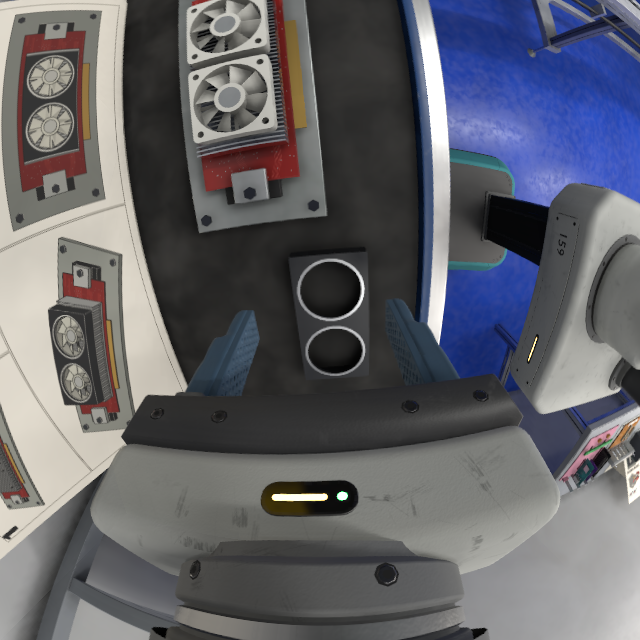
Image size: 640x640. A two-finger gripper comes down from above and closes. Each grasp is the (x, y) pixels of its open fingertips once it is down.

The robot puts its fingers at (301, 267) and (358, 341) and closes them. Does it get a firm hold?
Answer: No

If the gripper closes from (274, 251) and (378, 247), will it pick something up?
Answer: No

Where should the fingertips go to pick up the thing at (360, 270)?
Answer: [[285, 320], [379, 312]]

